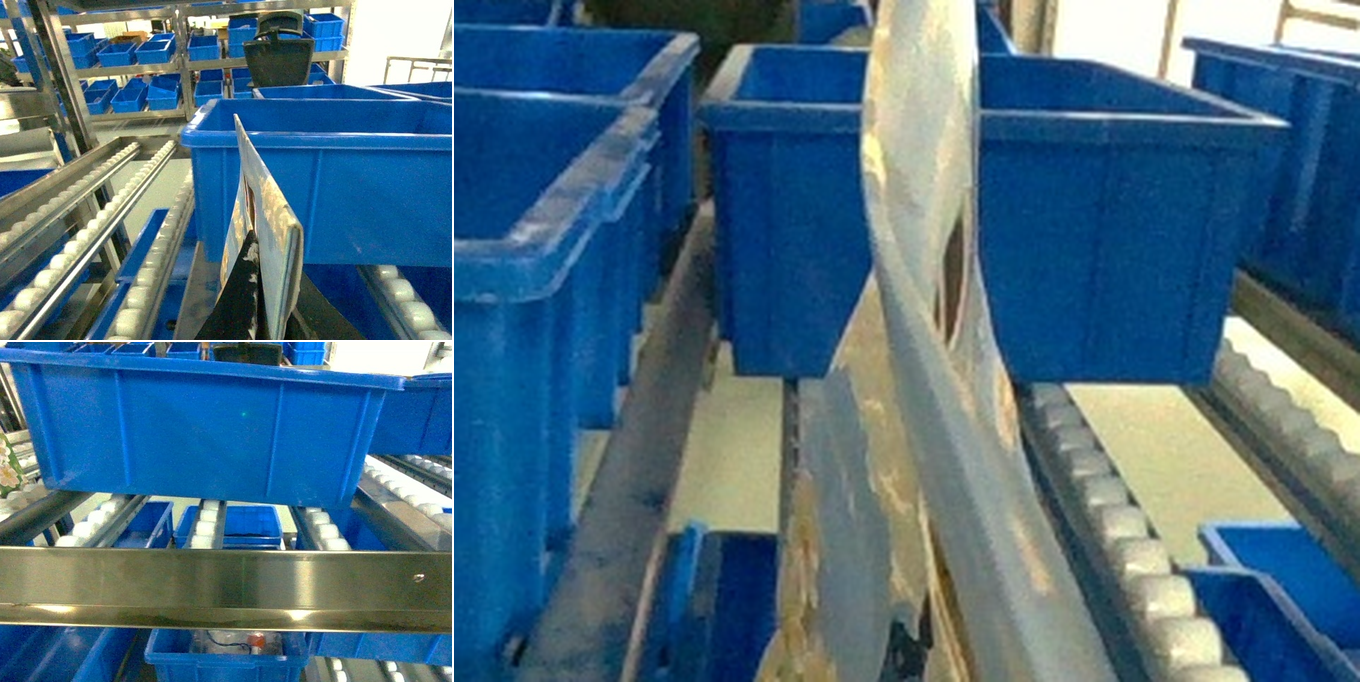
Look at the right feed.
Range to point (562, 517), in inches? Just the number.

17.6

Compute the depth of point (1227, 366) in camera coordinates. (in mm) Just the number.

869

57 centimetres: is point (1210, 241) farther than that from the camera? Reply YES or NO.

YES

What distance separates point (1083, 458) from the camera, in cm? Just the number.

69.2

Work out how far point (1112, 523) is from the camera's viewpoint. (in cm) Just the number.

60.3

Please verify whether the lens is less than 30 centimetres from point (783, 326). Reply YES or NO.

NO

